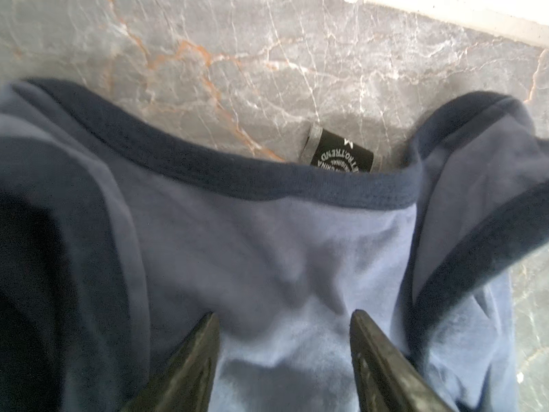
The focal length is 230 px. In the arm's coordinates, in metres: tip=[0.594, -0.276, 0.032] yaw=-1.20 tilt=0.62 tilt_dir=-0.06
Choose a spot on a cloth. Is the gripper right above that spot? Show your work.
Cloth: pixel (288, 262)
Where the gripper would land: (282, 332)
Offset right in the image ≈ 0.003 m
Offset up in the image ≈ 0.026 m
Image right, in the arm's axes = (cos(yaw), sin(yaw)) = (cos(-1.20), sin(-1.20)) = (0.362, -0.932)
Image up, in the arm's axes = (-sin(yaw), cos(yaw)) = (0.932, 0.362)
Move = offset right * image right + offset up * image up = 0.003 * (0.362, -0.932) + 0.026 * (0.932, 0.362) = (0.025, 0.007) m
Target = tip + move = (0.594, -0.276) + (0.025, 0.007) = (0.619, -0.269) m
Length of the move = sqrt(0.025^2 + 0.007^2) = 0.026 m
Lined up (within 0.02 m)? 0.026 >= 0.02, so no
